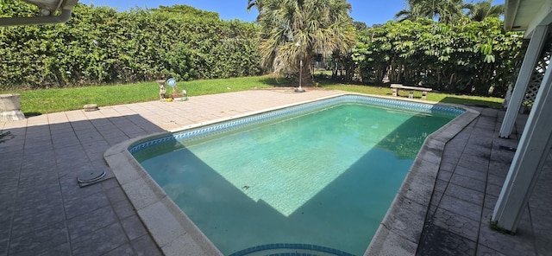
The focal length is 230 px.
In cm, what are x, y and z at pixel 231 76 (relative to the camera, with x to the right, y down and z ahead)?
(-297, -343, 1540)

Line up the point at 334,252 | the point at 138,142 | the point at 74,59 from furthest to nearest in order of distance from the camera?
the point at 74,59 → the point at 138,142 → the point at 334,252

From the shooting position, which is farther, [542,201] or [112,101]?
[112,101]

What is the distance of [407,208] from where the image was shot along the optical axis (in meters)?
2.59

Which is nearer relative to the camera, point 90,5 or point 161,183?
point 161,183

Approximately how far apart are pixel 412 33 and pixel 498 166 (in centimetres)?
942

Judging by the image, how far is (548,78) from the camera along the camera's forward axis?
1756mm

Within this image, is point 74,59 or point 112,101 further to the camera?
point 74,59

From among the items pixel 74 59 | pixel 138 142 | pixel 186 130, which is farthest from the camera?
pixel 74 59

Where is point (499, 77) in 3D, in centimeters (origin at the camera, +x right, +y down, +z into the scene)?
(909, -205, 936)

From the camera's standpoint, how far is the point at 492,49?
862 centimetres

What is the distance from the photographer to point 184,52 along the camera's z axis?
1243 cm

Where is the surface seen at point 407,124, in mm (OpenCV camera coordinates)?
(4127, -95, 7230)

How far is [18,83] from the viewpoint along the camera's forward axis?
872 centimetres

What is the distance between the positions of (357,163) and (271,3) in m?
10.1

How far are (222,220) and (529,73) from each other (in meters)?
5.94

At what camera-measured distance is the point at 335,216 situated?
10.5 feet

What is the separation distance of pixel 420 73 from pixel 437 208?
37.8 ft

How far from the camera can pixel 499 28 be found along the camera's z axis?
8719 millimetres

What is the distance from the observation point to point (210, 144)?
5.58 m

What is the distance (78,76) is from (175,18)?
5454 mm

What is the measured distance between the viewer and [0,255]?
6.52 ft

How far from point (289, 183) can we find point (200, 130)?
304 cm
